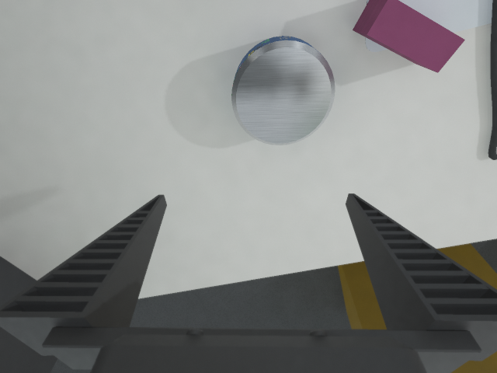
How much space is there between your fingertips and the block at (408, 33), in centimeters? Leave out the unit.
16.0

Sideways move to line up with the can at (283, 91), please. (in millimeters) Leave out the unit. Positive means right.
22

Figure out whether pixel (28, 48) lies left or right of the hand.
left

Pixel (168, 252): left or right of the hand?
left

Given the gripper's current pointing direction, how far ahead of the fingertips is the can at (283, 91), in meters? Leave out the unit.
0.094

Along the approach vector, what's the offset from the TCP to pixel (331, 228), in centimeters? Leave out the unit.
12.8

